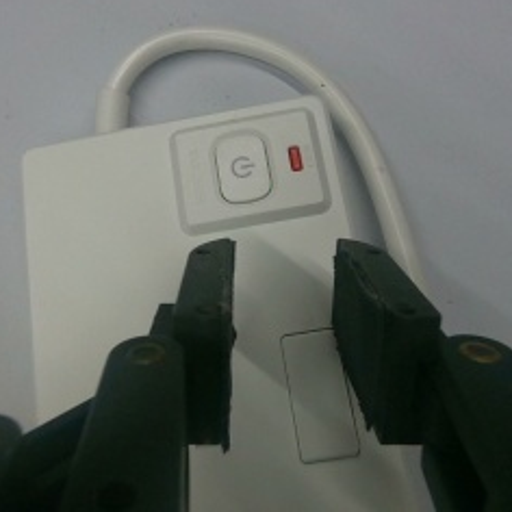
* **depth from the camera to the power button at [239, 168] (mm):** 120
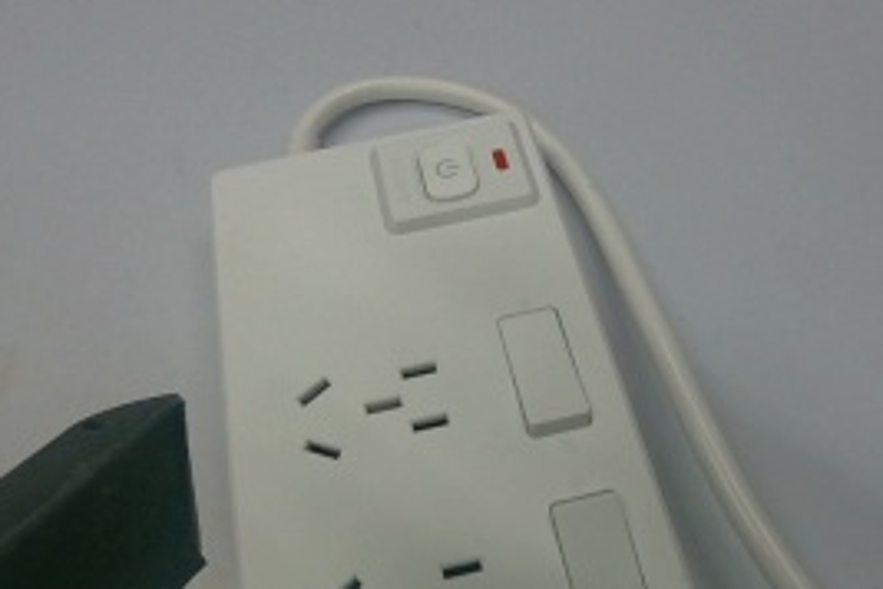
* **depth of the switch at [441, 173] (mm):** 179
